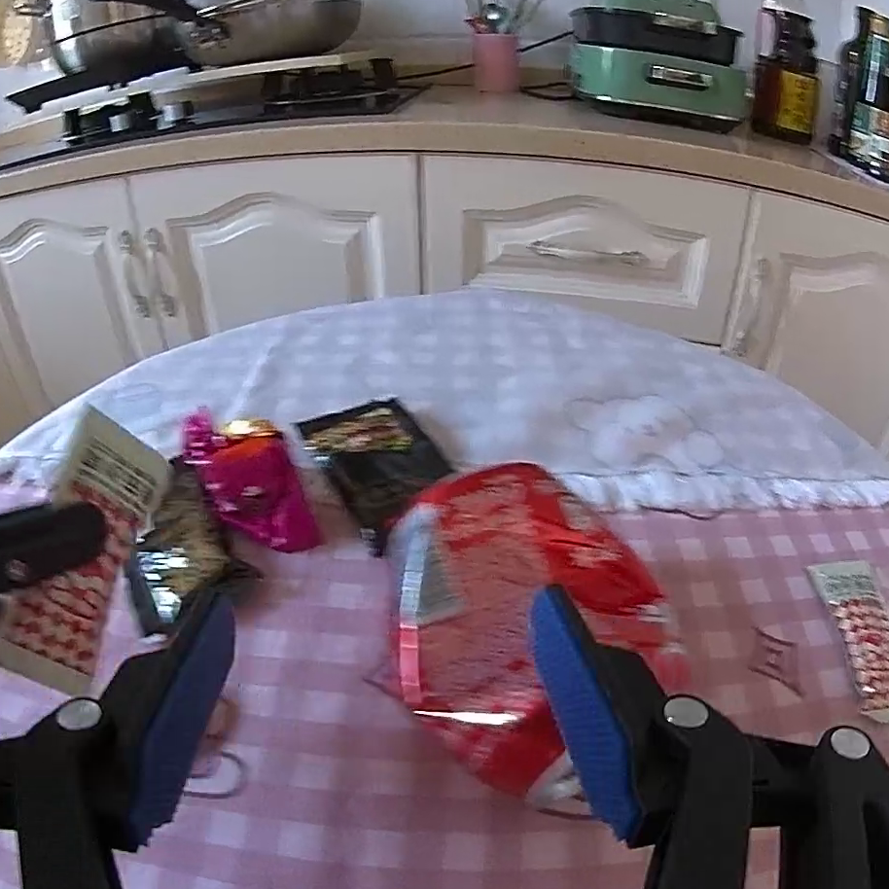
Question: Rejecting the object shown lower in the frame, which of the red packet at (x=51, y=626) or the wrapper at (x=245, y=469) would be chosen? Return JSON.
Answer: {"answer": "the wrapper"}

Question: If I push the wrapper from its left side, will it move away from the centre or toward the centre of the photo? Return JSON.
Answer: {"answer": "toward the centre"}

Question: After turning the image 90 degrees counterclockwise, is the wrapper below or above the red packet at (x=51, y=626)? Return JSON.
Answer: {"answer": "above"}

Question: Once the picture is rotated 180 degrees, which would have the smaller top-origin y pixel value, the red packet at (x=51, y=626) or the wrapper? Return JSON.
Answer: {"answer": "the red packet"}

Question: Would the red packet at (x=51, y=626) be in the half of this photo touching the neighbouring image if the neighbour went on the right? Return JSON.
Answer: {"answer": "no"}

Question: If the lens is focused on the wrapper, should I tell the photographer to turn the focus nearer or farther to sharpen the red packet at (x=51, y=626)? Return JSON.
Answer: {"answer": "nearer"}

